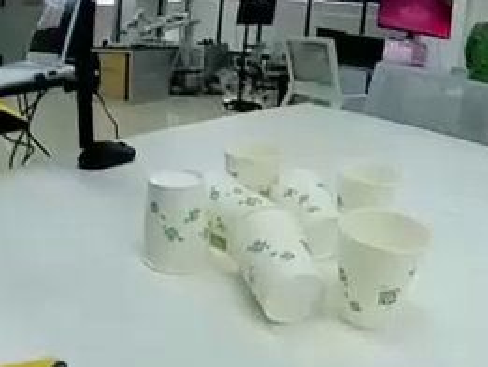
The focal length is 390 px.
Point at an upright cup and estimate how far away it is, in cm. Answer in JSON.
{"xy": [382, 264], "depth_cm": 27.7}
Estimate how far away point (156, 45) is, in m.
4.904
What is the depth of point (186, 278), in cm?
35.3
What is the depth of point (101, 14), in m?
5.218
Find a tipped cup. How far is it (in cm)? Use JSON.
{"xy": [281, 270], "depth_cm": 29.3}
